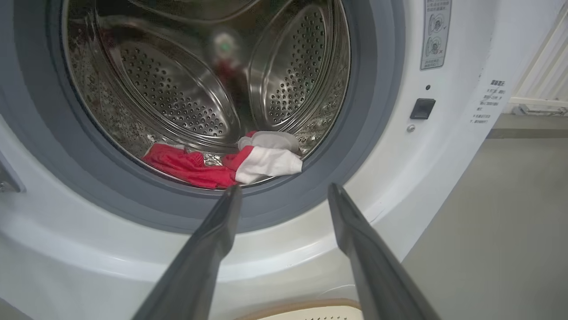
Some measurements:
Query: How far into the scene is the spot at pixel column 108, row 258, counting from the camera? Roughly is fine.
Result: Around 10 in
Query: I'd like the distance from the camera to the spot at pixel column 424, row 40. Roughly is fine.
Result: Around 7 in
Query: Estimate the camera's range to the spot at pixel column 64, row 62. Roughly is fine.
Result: Around 8 in
